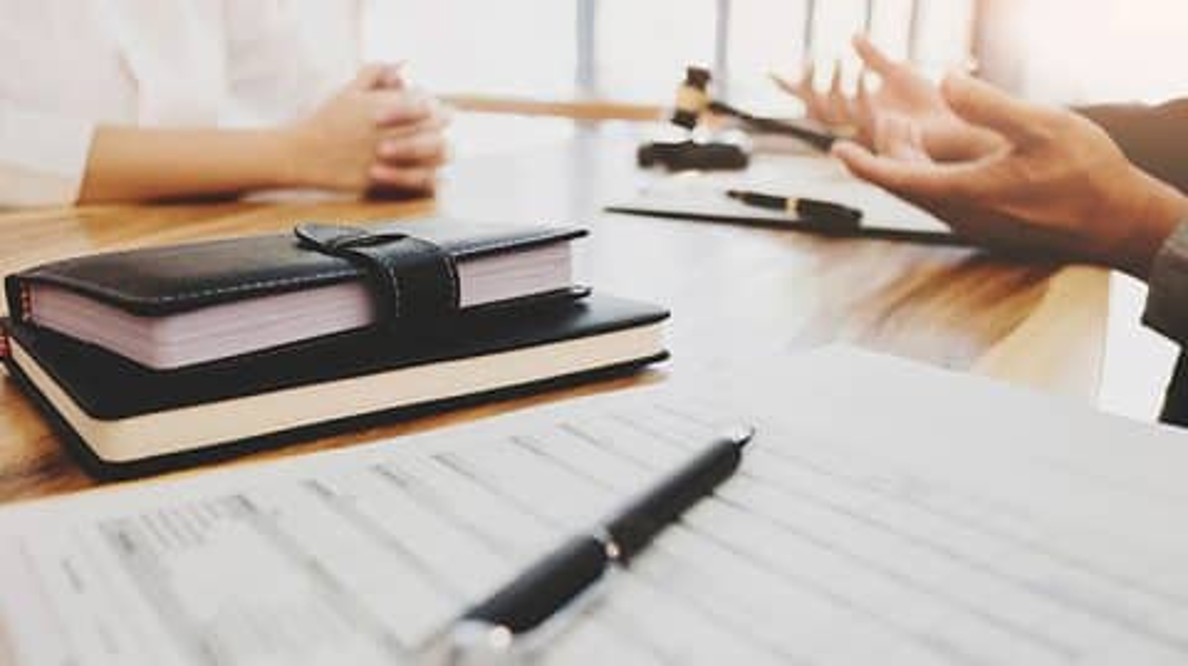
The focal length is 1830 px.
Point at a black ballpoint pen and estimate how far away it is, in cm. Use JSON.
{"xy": [595, 550], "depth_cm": 61.9}
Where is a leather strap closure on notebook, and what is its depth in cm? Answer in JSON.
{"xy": [392, 268], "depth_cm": 74.1}
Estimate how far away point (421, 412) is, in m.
0.75
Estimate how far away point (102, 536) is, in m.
0.65
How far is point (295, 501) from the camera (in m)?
0.67
